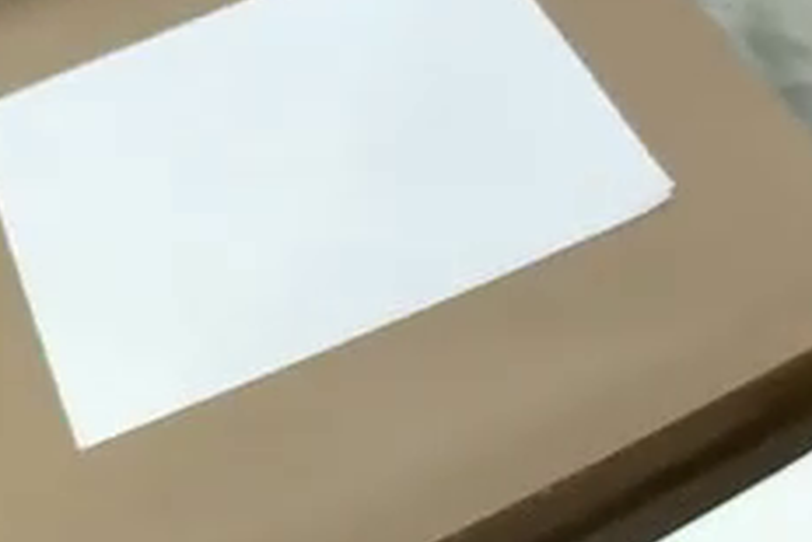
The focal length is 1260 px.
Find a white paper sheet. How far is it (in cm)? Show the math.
Position in the image: (365, 141)
Opposite edges: (23, 282), (573, 57)
Span in pixels = sqrt((573 - 23)**2 + (282 - 57)**2) = 594 px
True span ~ 29.5 cm
Distance = focal length * true span / span in pixels = 1260 * 29.5 / 594 = 62.6 cm
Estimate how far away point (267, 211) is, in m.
0.597
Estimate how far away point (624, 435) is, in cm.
51.7
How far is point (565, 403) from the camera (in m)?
0.528
